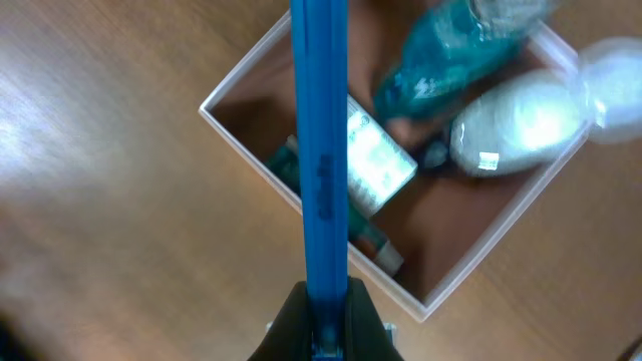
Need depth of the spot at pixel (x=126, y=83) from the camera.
about 297 millimeters

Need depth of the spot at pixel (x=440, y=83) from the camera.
about 197 millimeters

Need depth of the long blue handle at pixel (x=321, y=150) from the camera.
about 67 millimeters

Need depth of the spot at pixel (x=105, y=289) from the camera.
about 287 millimeters

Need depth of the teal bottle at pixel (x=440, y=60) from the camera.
about 179 millimeters

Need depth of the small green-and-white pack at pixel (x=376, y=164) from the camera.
about 270 millimeters

